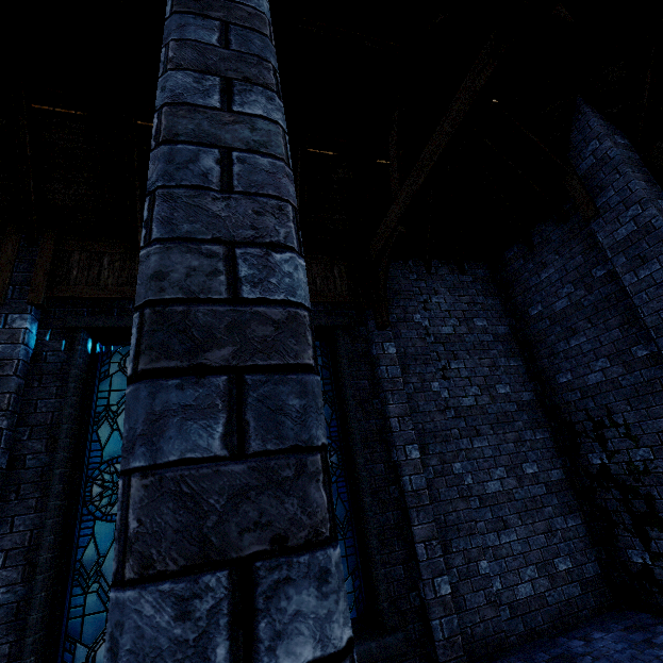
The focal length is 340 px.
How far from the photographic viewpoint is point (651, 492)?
5.46m

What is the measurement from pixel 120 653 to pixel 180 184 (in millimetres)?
1134

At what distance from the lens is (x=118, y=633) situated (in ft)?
2.04

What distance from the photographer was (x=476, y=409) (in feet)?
22.0

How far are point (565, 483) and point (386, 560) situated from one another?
3914 mm

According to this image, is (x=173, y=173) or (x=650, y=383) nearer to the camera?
(x=173, y=173)

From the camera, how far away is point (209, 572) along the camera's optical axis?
68cm

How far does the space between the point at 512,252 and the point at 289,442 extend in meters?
8.72

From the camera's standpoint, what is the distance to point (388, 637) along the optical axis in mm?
4746

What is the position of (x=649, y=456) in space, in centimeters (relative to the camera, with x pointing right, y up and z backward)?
(515, -202, -549)

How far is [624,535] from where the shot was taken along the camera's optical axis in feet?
19.2

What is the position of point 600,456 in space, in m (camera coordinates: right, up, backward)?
(4.92, -2.28, -6.20)

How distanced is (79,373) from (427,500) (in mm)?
5851

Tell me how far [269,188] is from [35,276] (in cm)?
608

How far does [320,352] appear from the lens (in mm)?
6774

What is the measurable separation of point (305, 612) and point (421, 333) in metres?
6.74

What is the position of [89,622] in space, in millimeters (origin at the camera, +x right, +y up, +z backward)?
(-3057, -3680, -4281)

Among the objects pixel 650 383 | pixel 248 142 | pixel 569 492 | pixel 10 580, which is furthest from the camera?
pixel 569 492

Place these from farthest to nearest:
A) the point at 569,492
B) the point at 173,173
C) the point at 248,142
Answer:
1. the point at 569,492
2. the point at 248,142
3. the point at 173,173

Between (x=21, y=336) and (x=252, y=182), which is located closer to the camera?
(x=252, y=182)

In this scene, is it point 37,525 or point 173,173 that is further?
point 37,525

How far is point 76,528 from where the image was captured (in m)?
4.63

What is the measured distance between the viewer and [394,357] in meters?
6.61
